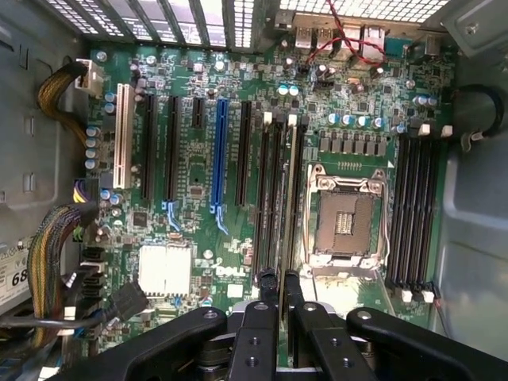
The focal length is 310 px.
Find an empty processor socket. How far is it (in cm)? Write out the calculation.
Position in the image: (347, 217)
Endpoints: (342, 254), (346, 192)
Size in pixels = √((346 - 342)² + (254 - 192)²) = 62 px
Actual size ≈ 5.6 cm
Distance from the camera = focal length · actual size / size in pixels = 310 · 5.6 / 62 = 28.0 cm
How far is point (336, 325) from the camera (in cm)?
10.4
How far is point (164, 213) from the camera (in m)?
0.278
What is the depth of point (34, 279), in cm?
19.5
